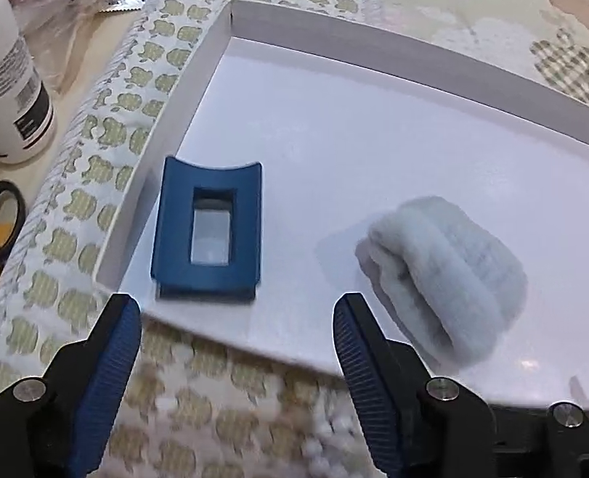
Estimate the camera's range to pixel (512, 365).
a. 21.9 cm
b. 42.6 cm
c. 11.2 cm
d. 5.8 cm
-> a
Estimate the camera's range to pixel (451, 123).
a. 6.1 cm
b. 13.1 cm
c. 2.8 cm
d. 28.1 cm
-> d
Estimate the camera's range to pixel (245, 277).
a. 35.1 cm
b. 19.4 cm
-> b
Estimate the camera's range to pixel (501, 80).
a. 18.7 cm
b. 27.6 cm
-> b
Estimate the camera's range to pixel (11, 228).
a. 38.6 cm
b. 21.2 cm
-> b
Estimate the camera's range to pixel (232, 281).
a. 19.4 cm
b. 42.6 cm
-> a
